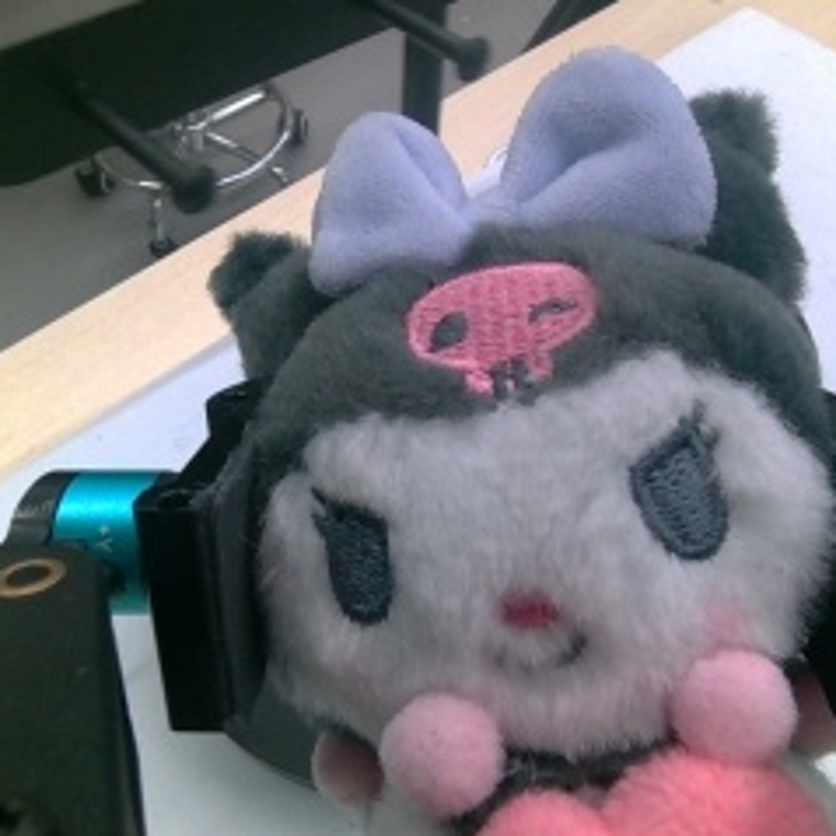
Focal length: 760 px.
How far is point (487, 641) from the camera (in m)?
0.074
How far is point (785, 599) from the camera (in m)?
0.079
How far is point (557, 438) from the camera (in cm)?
7.5
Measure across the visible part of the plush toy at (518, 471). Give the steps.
Real span ≈ 6.3 cm
Edges: (261, 510), (828, 426)
Span in the image = √((828 − 261)² + (510 − 426)²) = 573 px
